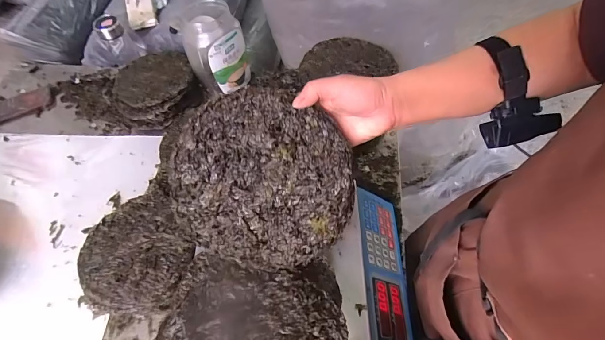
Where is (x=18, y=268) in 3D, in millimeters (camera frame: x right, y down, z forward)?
(-565, 197, 643)

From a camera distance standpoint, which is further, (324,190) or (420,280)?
(420,280)

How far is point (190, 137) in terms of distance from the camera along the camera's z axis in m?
0.340

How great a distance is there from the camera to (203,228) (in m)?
0.365

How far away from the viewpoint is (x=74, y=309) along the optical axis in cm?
58.8

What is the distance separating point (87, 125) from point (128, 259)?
48.4cm

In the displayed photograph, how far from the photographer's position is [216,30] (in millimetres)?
730

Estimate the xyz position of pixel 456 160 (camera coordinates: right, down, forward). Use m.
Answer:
(0.482, -0.030, 1.011)

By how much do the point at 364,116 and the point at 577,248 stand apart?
8.33 inches

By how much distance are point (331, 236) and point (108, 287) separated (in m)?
0.390

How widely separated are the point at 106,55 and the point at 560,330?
3.713 feet

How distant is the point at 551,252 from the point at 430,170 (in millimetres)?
1187

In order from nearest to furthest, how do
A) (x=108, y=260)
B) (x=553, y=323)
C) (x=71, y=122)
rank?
(x=553, y=323)
(x=108, y=260)
(x=71, y=122)

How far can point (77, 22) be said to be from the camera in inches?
40.17

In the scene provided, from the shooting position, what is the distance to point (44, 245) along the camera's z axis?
657mm

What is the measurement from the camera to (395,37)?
0.765m

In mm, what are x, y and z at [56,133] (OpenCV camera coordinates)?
(-631, -94, 826)

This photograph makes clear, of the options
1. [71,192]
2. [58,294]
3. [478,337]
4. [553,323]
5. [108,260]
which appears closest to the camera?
[553,323]

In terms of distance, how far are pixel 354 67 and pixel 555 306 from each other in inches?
21.31

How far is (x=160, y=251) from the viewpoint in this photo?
0.549 metres

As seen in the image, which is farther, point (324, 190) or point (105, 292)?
point (105, 292)

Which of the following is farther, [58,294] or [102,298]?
[58,294]

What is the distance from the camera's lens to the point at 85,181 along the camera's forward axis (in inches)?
28.95
